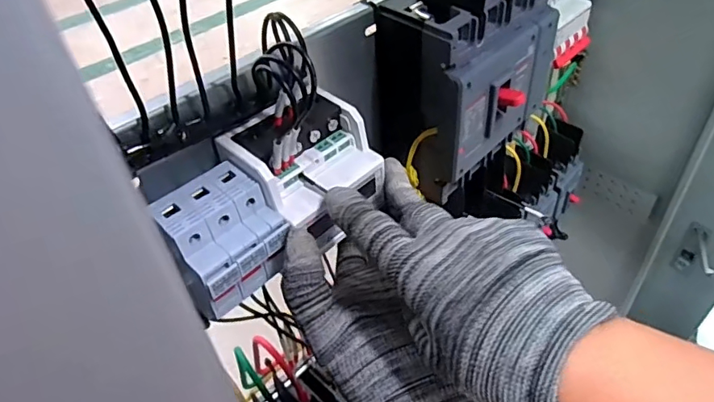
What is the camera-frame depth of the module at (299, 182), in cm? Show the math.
Edge pixels: (229, 131), (339, 241)
Actual span across the view: about 9.6 cm
Span in pixels = sqrt((339 - 229)^2 + (241 - 131)^2) = 156 px
Focal length: about 520 px
Distance = focal length * actual span / span in pixels = 520 * 9.6 / 156 = 32.0 cm
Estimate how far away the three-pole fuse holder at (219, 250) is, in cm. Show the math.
Edge pixels: (193, 179), (258, 290)
Actual span across the view: about 7.3 cm
Span in pixels = sqrt((258 - 193)^2 + (290 - 179)^2) = 129 px
Distance = focal length * actual span / span in pixels = 520 * 7.3 / 129 = 29.4 cm
